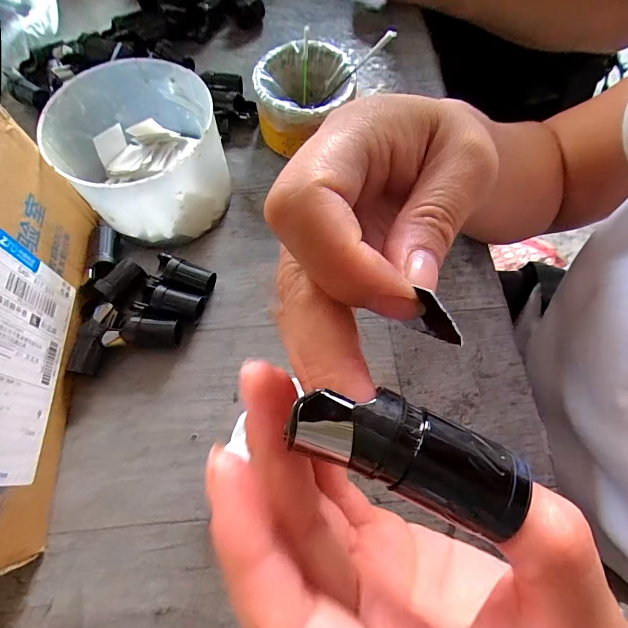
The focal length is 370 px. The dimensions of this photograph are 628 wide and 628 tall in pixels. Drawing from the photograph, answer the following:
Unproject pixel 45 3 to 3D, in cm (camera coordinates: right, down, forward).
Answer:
(-28.3, -32.7, 38.7)

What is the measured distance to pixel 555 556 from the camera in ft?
0.268

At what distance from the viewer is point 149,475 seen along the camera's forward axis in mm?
242

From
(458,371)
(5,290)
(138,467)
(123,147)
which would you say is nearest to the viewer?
(5,290)

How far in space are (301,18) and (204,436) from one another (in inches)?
17.62

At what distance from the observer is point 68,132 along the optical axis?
0.894ft

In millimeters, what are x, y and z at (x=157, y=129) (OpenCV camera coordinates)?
(-129, -153, 304)

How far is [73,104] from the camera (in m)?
0.268

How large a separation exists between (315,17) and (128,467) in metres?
0.478

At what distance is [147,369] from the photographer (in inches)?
10.58

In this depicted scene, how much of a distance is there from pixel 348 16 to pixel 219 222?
11.44 inches

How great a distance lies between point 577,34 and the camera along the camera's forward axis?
42.5 centimetres

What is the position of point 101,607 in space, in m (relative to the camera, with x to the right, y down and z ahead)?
(-0.125, 0.172, 0.216)

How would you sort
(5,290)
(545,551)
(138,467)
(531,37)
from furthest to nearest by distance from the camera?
(531,37)
(138,467)
(5,290)
(545,551)

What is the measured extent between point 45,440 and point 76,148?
215 millimetres

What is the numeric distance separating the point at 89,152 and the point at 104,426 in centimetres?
21.6

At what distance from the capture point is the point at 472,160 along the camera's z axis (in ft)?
0.381

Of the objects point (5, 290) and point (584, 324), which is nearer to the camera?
point (5, 290)

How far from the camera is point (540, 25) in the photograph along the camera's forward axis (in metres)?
0.440

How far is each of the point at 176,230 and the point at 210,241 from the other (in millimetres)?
30

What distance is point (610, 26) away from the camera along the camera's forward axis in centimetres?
41.1

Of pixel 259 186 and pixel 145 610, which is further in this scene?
pixel 259 186

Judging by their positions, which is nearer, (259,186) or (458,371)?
(458,371)
